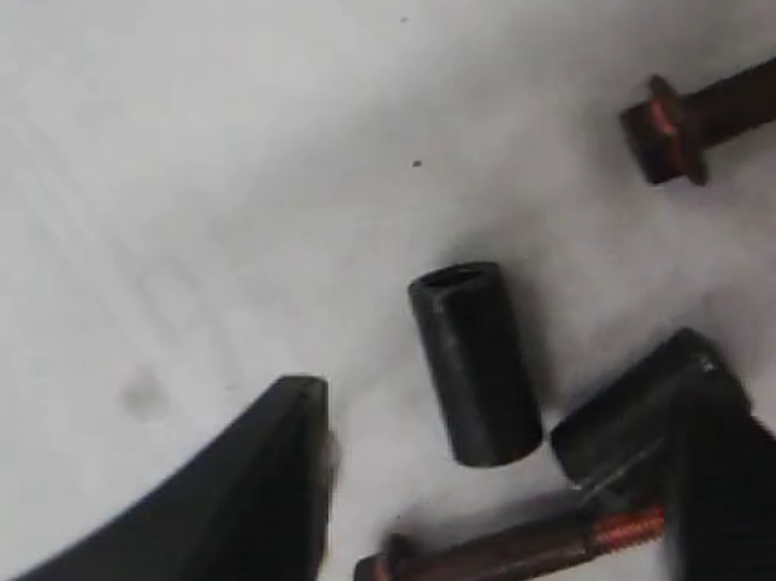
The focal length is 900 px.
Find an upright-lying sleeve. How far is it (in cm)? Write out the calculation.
Pixel: (474, 363)
Opposite edges: (451, 266), (506, 462)
Span in the image = √((506 - 451)² + (462 - 266)²) = 204 px
Real span ≈ 3.7 cm
Distance = focal length · real span / span in the image = 900 · 3.7 / 204 = 16.3 cm
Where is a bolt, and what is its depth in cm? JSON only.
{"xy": [498, 559], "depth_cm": 17.6}
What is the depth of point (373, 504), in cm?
18.7
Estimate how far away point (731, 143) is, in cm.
16.6
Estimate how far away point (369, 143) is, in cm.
17.3
